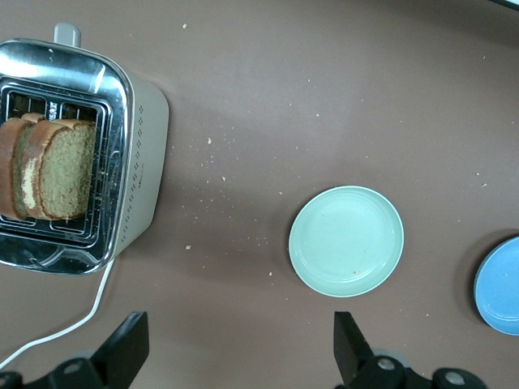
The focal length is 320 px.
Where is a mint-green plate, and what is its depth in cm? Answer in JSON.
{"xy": [346, 234], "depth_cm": 54.9}
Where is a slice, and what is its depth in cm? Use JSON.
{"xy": [58, 156], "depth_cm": 30.8}
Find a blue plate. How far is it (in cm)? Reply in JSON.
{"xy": [496, 287], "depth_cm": 57.5}
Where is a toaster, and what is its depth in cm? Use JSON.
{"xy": [58, 80], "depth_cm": 31.6}
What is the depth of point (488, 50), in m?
0.506
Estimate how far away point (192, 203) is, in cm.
53.1
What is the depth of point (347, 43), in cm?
49.5
